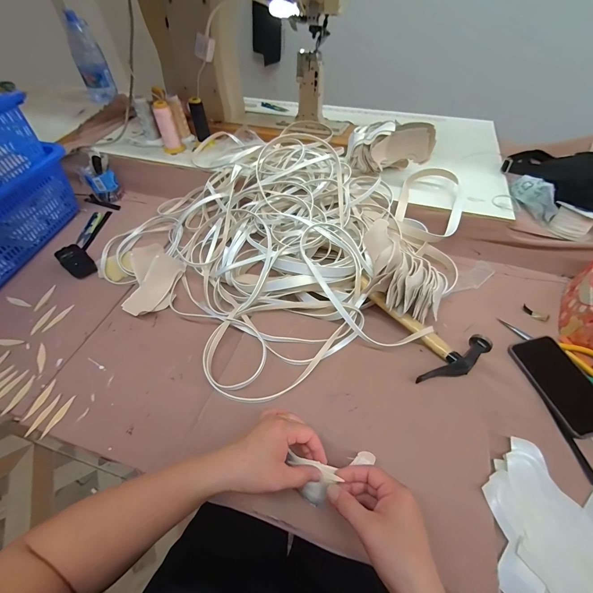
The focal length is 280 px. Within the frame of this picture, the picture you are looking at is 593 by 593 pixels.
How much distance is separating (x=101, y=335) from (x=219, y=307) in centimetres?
22.8

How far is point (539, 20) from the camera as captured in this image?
132.7cm

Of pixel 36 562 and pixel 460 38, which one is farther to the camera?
pixel 460 38

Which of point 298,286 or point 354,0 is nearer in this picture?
point 298,286

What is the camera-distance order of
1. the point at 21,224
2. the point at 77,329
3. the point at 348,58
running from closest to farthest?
the point at 77,329 < the point at 21,224 < the point at 348,58

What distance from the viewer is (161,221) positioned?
0.739 meters

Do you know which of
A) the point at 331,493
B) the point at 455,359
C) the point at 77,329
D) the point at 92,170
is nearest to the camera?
the point at 331,493

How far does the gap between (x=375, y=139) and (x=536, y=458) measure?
62.3cm

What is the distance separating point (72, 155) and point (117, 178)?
7.19 inches

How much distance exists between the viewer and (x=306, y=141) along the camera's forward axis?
0.718 metres

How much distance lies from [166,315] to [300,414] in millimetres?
337

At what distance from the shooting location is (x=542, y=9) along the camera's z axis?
1303mm

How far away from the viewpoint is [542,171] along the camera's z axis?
0.662 m

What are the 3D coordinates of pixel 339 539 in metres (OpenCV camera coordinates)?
(0.051, 0.288, 0.329)

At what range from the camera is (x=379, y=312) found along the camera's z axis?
55.3 cm

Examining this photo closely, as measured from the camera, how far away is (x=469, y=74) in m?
1.581

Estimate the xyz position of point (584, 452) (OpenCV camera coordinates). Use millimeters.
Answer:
(409, 221, 394)

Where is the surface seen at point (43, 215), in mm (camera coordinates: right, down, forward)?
(-613, -197, 673)

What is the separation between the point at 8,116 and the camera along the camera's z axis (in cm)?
60.6

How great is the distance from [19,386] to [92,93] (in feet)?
3.665

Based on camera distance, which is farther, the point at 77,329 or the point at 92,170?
the point at 92,170

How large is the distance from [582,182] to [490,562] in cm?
71.5

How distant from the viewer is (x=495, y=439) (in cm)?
40.2
